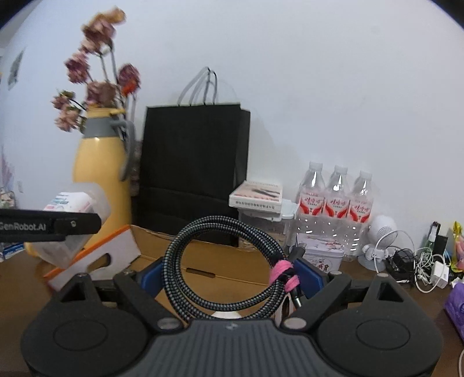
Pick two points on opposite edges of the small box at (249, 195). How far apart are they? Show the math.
True size ≈ 9.7 cm
Edge pixels: (231, 193), (282, 200)
Size in the image = sqrt((282 - 231)^2 + (200 - 193)^2) = 51 px
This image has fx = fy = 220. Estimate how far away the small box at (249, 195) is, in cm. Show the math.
Distance from the camera = focal length * true size / size in the image = 220 * 9.7 / 51 = 41.8 cm
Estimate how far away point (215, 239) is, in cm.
47.2
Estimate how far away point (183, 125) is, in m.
0.446
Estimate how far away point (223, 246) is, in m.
0.374
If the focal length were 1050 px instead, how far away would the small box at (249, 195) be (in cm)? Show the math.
Distance from the camera = focal length * true size / size in the image = 1050 * 9.7 / 51 = 199.7 cm
